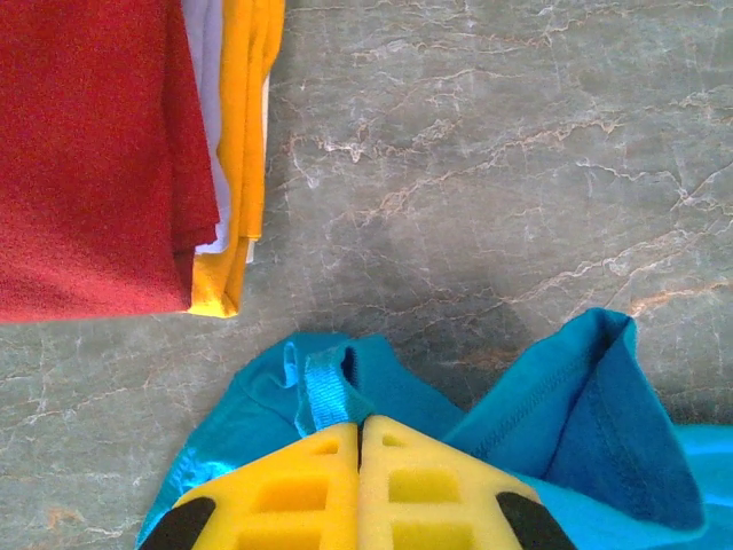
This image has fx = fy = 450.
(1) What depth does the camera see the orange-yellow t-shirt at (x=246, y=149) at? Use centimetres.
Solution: It's 18.5 cm away.
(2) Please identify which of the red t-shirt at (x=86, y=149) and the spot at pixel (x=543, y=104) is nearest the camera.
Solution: Closer: the red t-shirt at (x=86, y=149)
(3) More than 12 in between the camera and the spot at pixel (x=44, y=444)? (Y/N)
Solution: N
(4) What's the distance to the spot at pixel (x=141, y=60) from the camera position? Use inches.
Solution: That's 4.6 in.
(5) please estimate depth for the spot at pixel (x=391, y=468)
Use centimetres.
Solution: Depth: 7.1 cm.
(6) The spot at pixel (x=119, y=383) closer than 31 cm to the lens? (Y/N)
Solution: Y
